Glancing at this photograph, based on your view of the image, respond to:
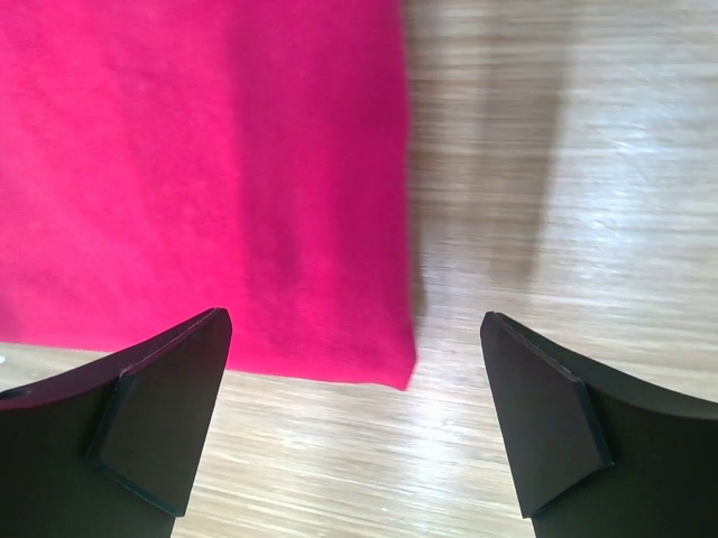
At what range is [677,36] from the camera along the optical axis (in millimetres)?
118

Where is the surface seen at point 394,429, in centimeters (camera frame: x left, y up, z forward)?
(-1.7, -7.9, 21.5)

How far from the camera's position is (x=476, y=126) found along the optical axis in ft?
0.464

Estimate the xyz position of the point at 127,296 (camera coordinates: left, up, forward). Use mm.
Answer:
(105, -13, 197)

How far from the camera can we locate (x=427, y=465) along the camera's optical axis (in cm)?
22.1

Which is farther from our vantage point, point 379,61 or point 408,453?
point 408,453

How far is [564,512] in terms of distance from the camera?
3.53 inches

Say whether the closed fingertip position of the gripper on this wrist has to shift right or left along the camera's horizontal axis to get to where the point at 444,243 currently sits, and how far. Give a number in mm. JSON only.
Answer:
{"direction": "right", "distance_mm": 34}

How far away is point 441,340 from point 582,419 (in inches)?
4.01

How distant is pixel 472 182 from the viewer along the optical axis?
0.492ft

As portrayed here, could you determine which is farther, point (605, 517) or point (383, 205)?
point (383, 205)

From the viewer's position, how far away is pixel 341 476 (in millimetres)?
242

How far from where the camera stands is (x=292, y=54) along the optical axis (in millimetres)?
137

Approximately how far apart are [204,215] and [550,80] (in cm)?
12.8

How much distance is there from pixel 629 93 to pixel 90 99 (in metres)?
0.187

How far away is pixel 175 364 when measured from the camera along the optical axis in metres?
0.107

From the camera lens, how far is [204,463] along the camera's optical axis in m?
0.269

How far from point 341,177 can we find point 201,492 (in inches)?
9.59

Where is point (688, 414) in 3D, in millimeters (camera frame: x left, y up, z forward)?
(-46, -21, 61)

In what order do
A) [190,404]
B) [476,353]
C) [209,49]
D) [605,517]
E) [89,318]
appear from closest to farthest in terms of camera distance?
1. [605,517]
2. [190,404]
3. [209,49]
4. [476,353]
5. [89,318]

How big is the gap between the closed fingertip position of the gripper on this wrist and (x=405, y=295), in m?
0.032

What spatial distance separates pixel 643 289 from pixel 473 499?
0.139 meters

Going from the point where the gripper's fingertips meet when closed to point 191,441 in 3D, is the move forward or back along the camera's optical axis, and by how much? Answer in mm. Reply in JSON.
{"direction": "back", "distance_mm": 32}

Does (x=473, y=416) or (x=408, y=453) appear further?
(x=408, y=453)

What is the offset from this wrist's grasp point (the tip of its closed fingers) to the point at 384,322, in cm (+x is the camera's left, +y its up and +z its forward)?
(-1.2, -0.4, 2.9)

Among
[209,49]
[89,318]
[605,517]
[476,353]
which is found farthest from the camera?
[89,318]
